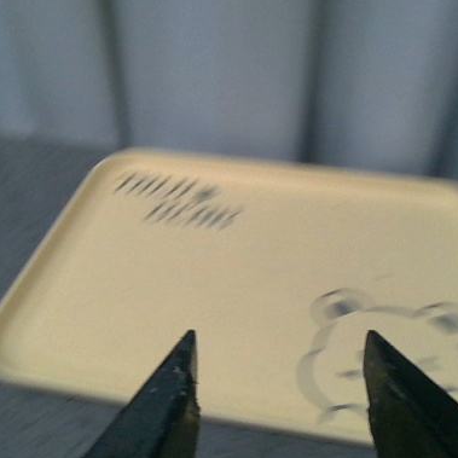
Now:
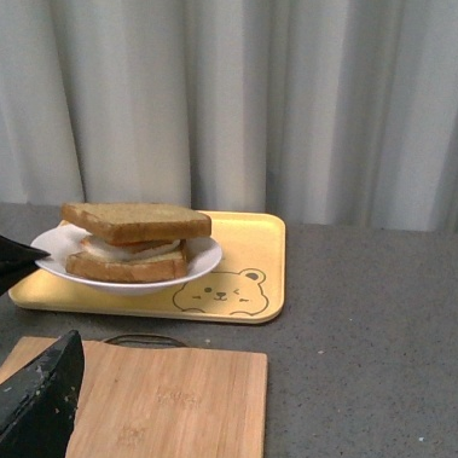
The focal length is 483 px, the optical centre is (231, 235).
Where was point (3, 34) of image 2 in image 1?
out of view
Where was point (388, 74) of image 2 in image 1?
out of view
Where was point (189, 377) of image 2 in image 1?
out of view
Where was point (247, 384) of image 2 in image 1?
out of view
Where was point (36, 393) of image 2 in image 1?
on the gripper
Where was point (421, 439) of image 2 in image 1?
out of view
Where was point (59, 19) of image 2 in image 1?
out of view
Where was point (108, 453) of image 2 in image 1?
out of view
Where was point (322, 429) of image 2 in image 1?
out of view
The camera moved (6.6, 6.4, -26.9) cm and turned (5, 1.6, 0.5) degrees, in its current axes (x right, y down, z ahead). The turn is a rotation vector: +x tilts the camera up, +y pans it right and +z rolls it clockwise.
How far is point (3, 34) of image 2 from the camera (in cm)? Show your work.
Match in image 1: out of view, so can't triangulate
Depth by eye ≈ 58.6 cm
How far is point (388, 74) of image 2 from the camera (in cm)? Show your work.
Match in image 1: out of view, so can't triangulate
Depth by eye ≈ 63.3 cm
